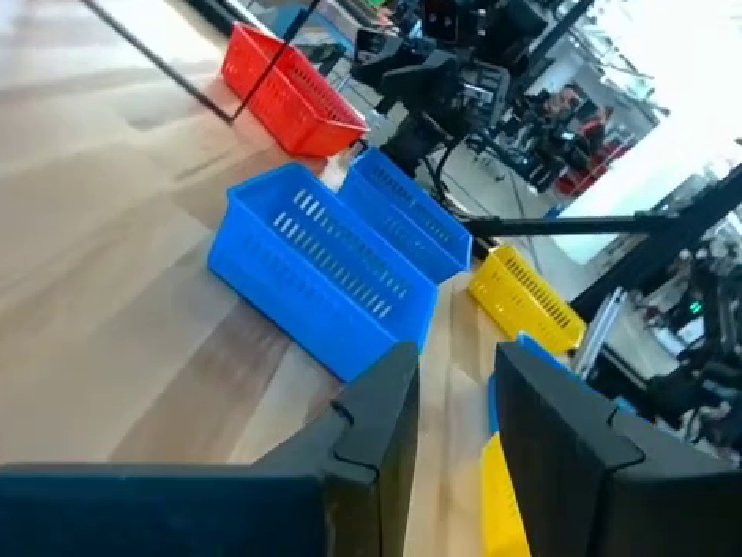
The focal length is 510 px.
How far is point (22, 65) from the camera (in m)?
0.34
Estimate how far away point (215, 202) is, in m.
0.39
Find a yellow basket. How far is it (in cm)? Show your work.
Position in the image: (515, 295)
Edges: (484, 262), (566, 350)
Apparent size = √((566 - 484)² + (350 - 262)²) = 120 px
Real size ≈ 14.9 cm
Depth = focal length · real size / apparent size = 510 · 14.9 / 120 = 63.3 cm
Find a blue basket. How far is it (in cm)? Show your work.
Position in the image: (423, 243)
Edges: (351, 166), (465, 269)
Apparent size = √((465 - 351)² + (269 - 166)²) = 154 px
Real size ≈ 15.7 cm
Depth = focal length · real size / apparent size = 510 · 15.7 / 154 = 52.0 cm
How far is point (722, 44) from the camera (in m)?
3.58
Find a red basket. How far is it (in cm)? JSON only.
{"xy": [297, 106], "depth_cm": 53.7}
